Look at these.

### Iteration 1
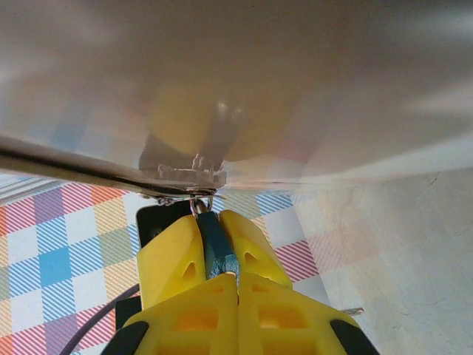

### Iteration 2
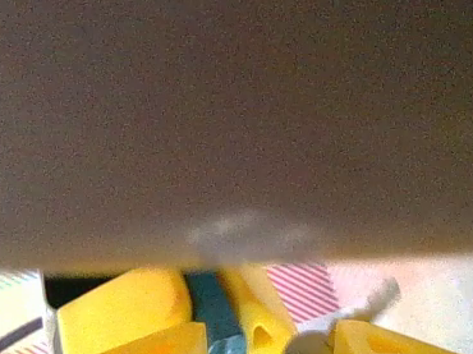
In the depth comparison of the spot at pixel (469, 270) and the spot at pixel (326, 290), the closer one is the spot at pixel (469, 270).
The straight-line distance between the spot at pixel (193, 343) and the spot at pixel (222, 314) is 2.6 centimetres.
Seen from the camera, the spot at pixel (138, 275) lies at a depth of 11.7 centimetres.
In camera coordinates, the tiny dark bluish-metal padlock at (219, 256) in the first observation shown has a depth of 9.6 centimetres.
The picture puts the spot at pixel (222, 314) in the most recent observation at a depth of 10.9 centimetres.
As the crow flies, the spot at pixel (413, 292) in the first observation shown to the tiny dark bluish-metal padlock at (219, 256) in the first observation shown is 19.2 centimetres.
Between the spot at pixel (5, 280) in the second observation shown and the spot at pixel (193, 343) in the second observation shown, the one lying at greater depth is the spot at pixel (5, 280) in the second observation shown.
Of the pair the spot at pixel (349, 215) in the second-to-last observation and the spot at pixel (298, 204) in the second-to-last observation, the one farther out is the spot at pixel (298, 204) in the second-to-last observation.
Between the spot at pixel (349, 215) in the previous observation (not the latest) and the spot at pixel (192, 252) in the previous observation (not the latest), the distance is 24.2 centimetres.
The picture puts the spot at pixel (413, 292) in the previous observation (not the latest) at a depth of 21.5 centimetres.
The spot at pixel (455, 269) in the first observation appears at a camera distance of 15.7 centimetres.
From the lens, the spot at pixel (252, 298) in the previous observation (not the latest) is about 7.3 centimetres away.
